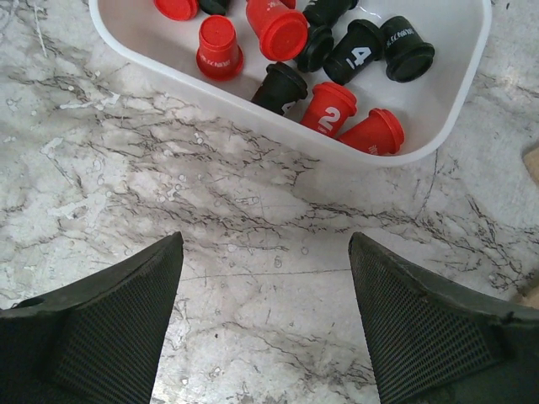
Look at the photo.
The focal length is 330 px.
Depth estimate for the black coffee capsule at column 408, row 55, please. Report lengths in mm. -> 240 millimeters.
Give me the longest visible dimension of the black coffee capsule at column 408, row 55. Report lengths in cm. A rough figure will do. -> 5 centimeters.
